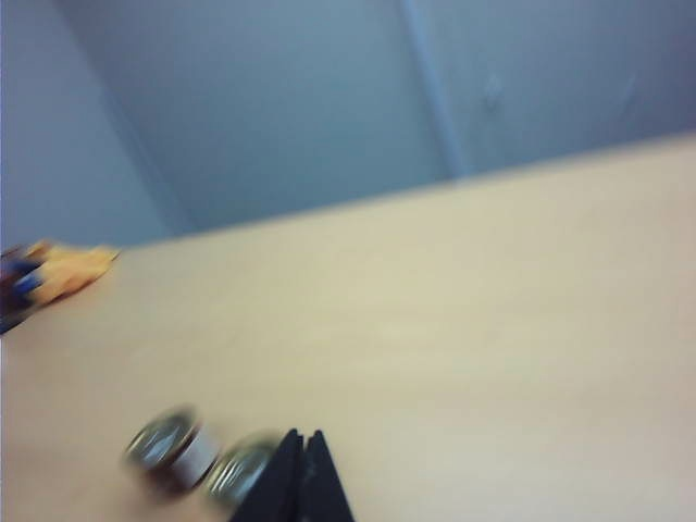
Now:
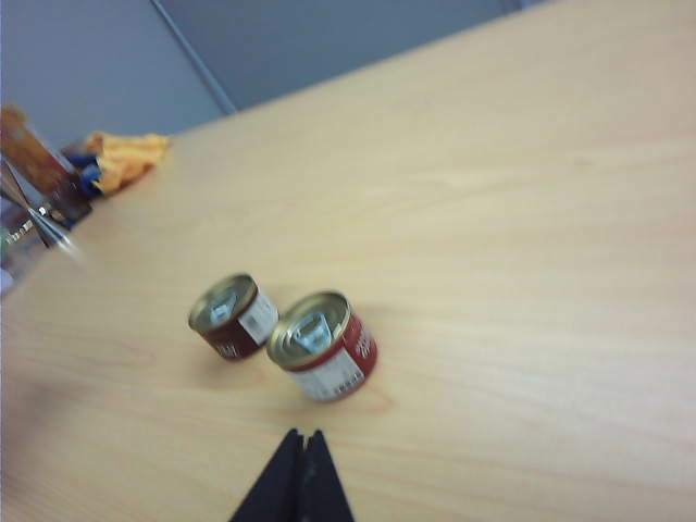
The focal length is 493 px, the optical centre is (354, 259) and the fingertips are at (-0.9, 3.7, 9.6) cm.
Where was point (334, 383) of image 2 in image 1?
out of view
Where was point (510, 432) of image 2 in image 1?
out of view
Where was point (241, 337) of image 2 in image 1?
[178, 475]
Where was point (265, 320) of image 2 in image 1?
[204, 458]
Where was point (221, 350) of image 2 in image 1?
[154, 488]
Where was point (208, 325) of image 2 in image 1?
[145, 462]
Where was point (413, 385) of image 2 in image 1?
out of view
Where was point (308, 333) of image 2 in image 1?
[249, 476]
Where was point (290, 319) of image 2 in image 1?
[233, 460]
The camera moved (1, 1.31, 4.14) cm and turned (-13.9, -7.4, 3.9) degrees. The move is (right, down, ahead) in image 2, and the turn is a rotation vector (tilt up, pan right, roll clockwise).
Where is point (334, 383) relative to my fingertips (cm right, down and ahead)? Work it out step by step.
Same point in image 1: out of view, so can't triangulate
Depth ~ 27.2 cm
Right of the camera = (x - centre x) * depth / focal length = (334 - 354) * 27.2 / 493 = -1.1 cm
Down from the camera = (y - centre y) * depth / focal length = (383 - 259) * 27.2 / 493 = 6.8 cm
Offset = (right, down, depth) - fingertips = (-1.1, 6.8, 27.2) - (-0.9, 3.7, 9.6) = (-0.2, 3.1, 17.6) cm
Between the fingers? no
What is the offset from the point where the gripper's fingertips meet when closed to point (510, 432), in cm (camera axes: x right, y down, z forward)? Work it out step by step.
Same point in image 1: out of view, so can't triangulate
Depth ~ 21.7 cm
Right of the camera = (x - centre x) * depth / focal length = (510 - 354) * 21.7 / 493 = 6.9 cm
Down from the camera = (y - centre y) * depth / focal length = (432 - 259) * 21.7 / 493 = 7.6 cm
Offset = (right, down, depth) - fingertips = (6.9, 7.6, 21.7) - (-0.9, 3.7, 9.6) = (7.8, 3.9, 12.1) cm
Between the fingers? no
